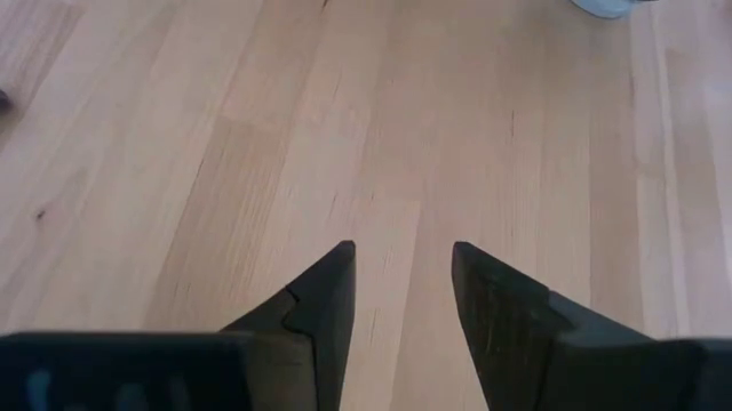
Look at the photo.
<question>quick q: the point at (434, 238) under 10 cm from the cam? True or false?</question>
<answer>False</answer>
<question>distance from camera to the point at (328, 380), in centimetres?</question>
<answer>~8.0 cm</answer>
<question>the depth at the point at (45, 320), in centimetres?</question>
<answer>~17.2 cm</answer>
<question>How far is the point at (150, 53) from me, looking through this camera, in centimetres?</question>
<answer>~22.6 cm</answer>
<question>What distance is there between the point at (45, 320) and the point at (138, 151), in centimetres?</question>
<answer>~9.4 cm</answer>
<question>10 cm: is the point at (138, 151) farther than that from the camera? True or false?</question>
<answer>True</answer>
<question>what's the real distance the point at (328, 380) to the point at (434, 238)
(in centimetres)</question>
<answer>~17.3 cm</answer>
<question>Need depth of the point at (201, 192) from the camera. (in centimetres)</question>
<answer>~21.0 cm</answer>
